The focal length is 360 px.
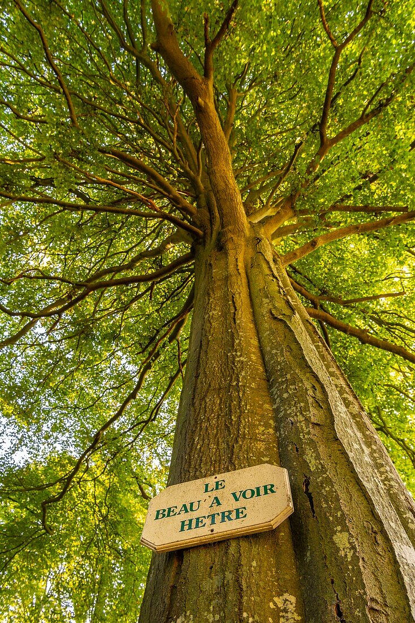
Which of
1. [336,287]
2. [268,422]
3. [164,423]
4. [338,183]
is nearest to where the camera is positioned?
[268,422]

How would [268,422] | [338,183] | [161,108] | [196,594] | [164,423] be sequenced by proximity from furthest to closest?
[164,423] > [161,108] > [338,183] > [268,422] > [196,594]

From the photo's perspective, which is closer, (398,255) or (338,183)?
(338,183)

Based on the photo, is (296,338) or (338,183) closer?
(296,338)

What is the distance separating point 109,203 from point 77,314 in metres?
2.14

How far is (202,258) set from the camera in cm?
375

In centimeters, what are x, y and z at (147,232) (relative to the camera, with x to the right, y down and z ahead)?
(-131, -172, 794)

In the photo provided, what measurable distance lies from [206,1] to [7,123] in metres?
3.25

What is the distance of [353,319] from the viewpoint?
20.2 ft

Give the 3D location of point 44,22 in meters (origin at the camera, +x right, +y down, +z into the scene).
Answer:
(-1.57, -2.78, 3.51)

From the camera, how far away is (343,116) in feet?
17.0

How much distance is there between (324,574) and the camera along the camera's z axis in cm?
104

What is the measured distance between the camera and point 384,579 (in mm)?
987

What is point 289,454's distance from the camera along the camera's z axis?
1.47 meters

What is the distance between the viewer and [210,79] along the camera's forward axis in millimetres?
4340

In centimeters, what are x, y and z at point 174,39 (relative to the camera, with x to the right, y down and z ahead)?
(-40, -324, 435)

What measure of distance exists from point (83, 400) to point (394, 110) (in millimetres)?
7283

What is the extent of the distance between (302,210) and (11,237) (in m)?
4.27

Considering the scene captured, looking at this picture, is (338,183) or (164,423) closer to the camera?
(338,183)

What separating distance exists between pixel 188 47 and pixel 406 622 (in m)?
7.46

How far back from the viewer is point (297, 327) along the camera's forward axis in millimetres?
2375

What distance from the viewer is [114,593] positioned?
637 cm

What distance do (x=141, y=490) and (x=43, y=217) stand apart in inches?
193
